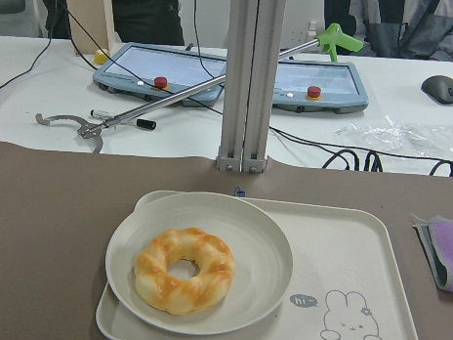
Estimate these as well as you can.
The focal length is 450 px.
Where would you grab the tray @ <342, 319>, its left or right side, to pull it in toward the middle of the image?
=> Left
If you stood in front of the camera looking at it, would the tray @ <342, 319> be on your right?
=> No
